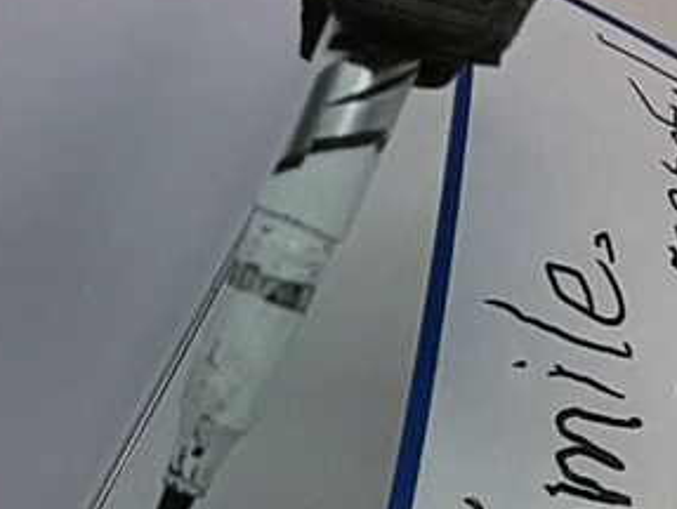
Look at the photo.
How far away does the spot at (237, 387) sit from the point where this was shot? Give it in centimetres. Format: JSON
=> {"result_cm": 7.5}
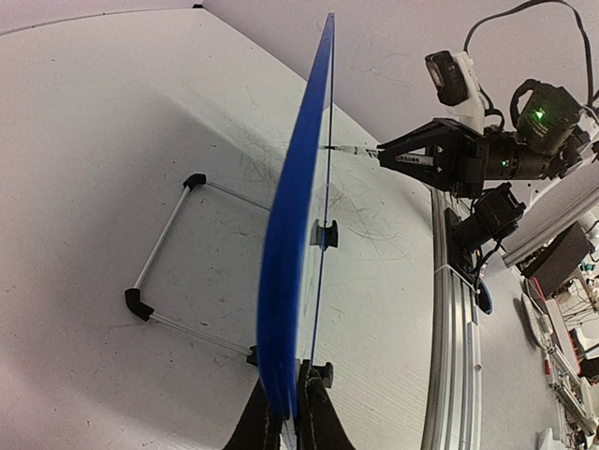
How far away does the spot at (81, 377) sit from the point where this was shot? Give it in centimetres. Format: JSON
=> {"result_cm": 15.3}
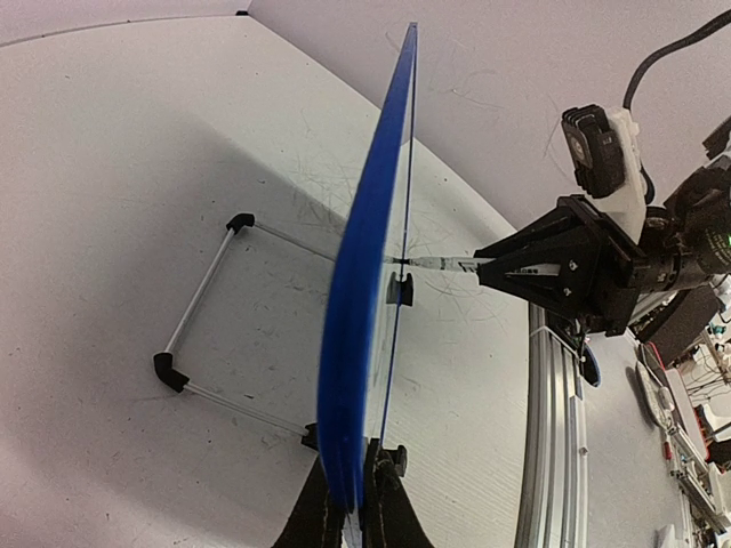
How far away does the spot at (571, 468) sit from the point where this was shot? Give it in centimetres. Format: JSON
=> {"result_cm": 34.1}
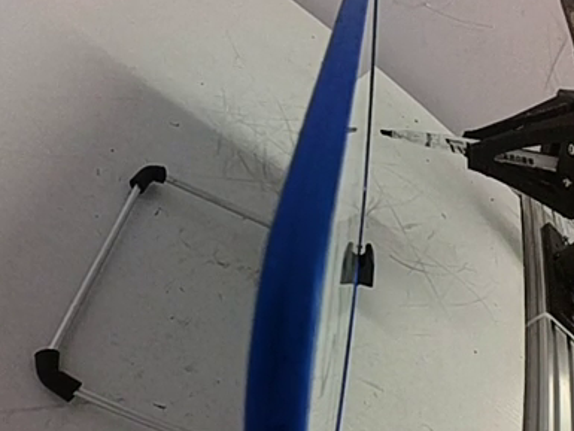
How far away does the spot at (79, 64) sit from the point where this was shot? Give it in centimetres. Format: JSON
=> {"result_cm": 34.7}
